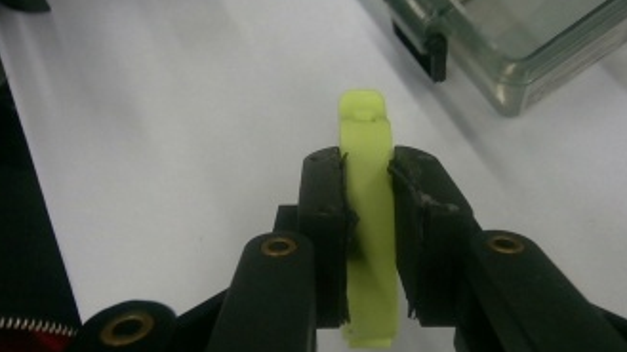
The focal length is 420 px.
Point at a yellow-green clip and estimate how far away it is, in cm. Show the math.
Location: (366, 155)
Edges: (365, 89), (371, 346)
Size in the image = sqrt((371 - 365)^2 + (346 - 89)^2) = 257 px
Physical size ≈ 6.1 cm
Distance = focal length * physical size / size in the image = 420 * 6.1 / 257 = 10.0 cm
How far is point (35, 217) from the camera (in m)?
0.21
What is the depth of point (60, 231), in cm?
19.2
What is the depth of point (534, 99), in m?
0.13
